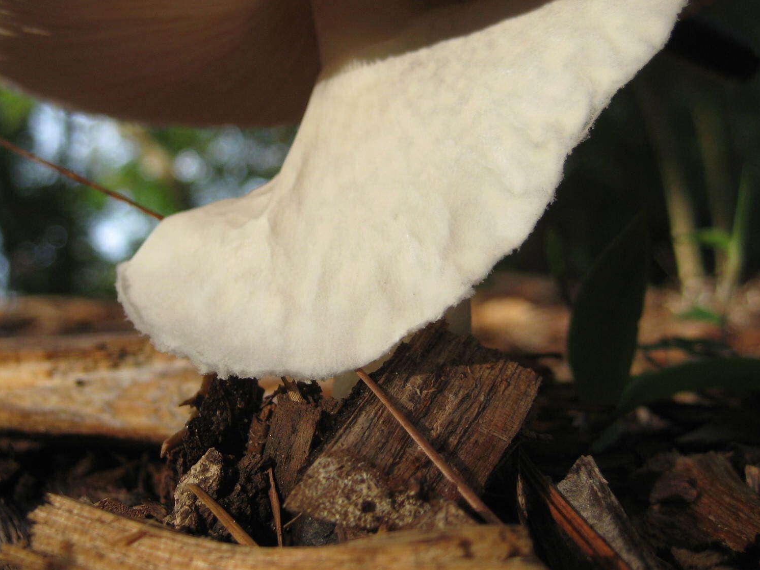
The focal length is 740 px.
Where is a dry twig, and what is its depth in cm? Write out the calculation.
Pixel: (431, 451)
Edge pixels: (356, 369), (496, 524)
Apparent size = √((496 - 356)² + (524 - 369)²) = 209 px
Actual size ≈ 2.2 cm
Distance from the camera = focal length · actual size / apparent size = 740 · 2.2 / 209 = 7.8 cm
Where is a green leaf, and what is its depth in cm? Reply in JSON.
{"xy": [715, 379], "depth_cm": 10.4}
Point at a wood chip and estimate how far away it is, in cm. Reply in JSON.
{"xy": [44, 388], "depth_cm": 13.1}
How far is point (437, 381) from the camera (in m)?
0.087
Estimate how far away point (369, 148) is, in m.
0.091
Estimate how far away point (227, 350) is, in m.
0.085
